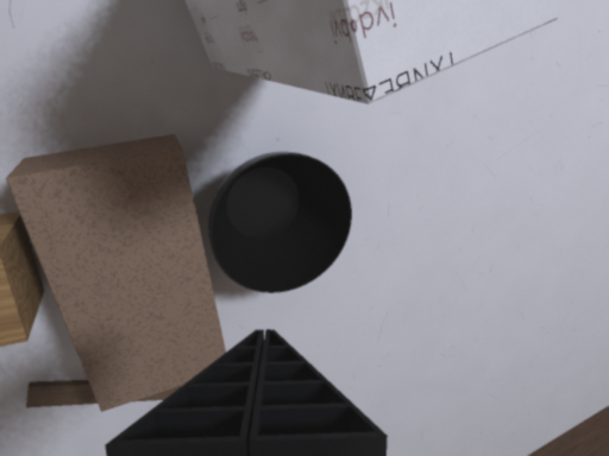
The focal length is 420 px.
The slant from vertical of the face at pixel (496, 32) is 90°.
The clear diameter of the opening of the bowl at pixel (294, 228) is 11.3 centimetres.
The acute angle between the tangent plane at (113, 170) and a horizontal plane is 0°.
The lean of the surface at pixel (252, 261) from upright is 26°.
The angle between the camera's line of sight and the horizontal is 59°.
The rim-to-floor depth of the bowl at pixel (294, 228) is 5.7 centimetres.
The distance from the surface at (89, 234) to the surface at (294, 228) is 17.2 centimetres.
